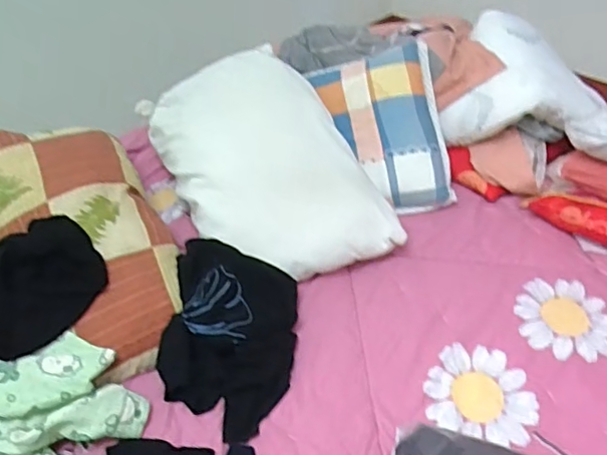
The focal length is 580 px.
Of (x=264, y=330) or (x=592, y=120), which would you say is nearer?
(x=264, y=330)

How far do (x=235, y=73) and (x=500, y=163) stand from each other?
1.905ft

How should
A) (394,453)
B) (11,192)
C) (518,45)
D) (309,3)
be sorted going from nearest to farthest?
(394,453)
(11,192)
(518,45)
(309,3)

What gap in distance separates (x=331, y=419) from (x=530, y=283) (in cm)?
44.3

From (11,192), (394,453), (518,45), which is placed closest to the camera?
(394,453)

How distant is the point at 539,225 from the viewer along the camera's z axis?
1.165 meters

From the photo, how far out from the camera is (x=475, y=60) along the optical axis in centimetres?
122.1

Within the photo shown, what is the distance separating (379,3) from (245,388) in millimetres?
2081

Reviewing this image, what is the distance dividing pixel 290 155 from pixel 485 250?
0.420 m

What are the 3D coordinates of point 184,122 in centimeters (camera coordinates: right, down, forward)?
(-24.2, -21.2, 117.3)

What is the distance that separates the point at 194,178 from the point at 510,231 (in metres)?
0.627

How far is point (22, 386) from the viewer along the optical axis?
817 mm

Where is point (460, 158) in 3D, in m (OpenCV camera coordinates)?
(0.331, -0.145, 1.227)

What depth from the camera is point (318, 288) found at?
1.054 m

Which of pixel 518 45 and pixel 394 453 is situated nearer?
pixel 394 453

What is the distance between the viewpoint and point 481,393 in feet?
2.924

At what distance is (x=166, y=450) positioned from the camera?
807mm

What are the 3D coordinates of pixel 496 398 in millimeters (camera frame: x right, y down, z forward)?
(295, 262, 886)

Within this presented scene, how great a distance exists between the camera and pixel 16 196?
3.283 feet

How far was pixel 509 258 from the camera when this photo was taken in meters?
1.100

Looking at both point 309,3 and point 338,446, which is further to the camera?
point 309,3

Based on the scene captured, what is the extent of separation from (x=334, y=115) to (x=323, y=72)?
12.6cm

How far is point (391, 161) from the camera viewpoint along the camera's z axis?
1.181 metres
